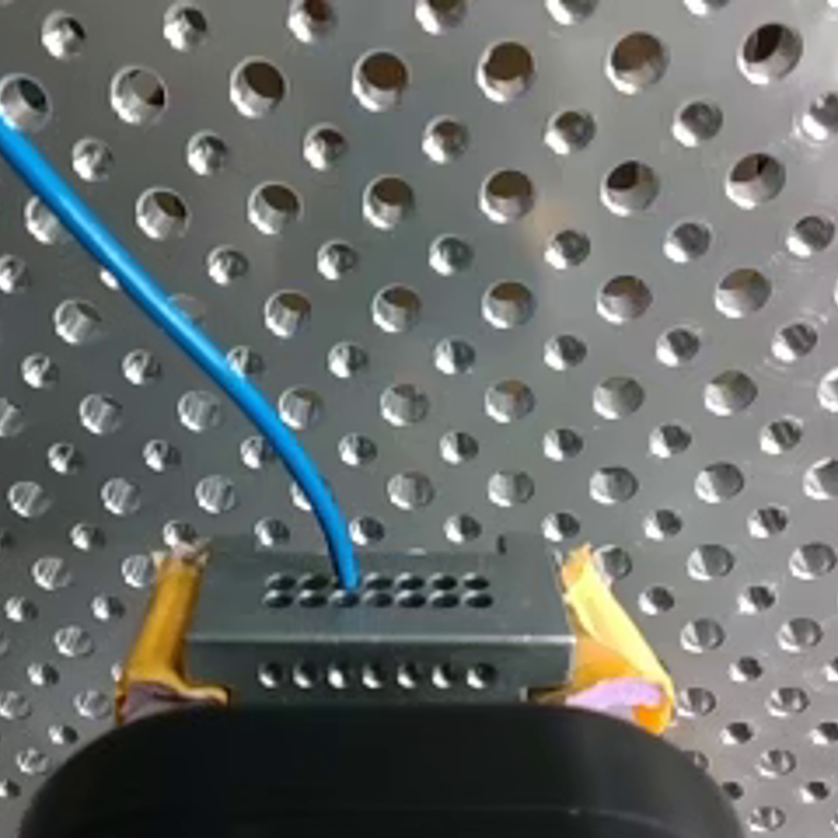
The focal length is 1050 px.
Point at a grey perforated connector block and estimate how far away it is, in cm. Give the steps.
Pixel: (448, 633)
Edges: (193, 619), (567, 619)
Size in pixels = 567 − 193 = 374 px
Actual size ≈ 4.0 cm
Distance = focal length × actual size / size in pixels = 1050 × 4.0 / 374 = 11.2 cm
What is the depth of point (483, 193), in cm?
17.9
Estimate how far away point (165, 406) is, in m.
0.207
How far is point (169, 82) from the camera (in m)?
0.172
